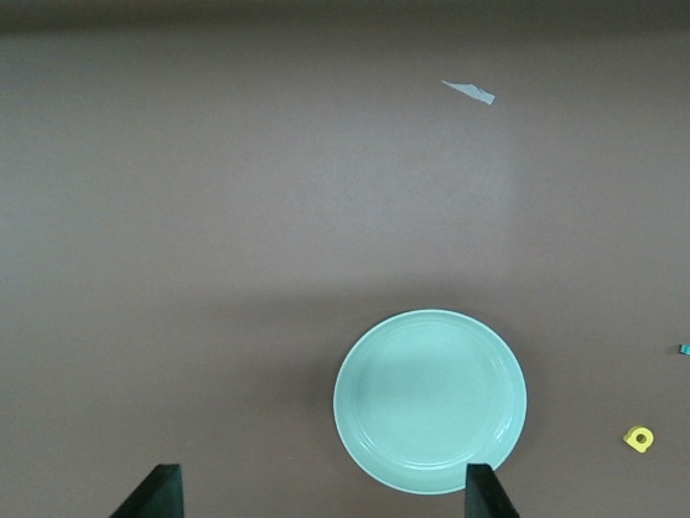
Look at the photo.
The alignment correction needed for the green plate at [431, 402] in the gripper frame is 3.6 inches right and 3.3 inches down.
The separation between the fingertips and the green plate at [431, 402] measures 14.4 inches.
